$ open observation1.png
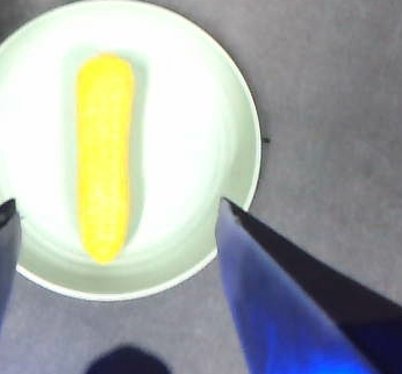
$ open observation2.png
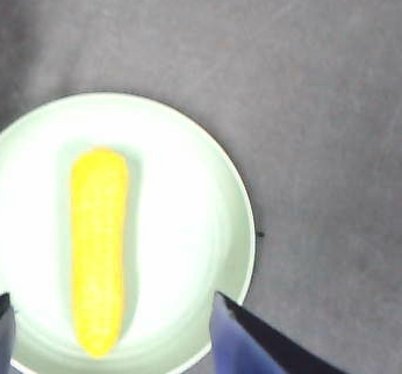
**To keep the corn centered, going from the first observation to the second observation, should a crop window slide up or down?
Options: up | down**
down

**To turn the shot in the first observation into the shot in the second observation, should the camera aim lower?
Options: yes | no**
no

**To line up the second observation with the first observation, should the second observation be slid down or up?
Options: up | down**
up

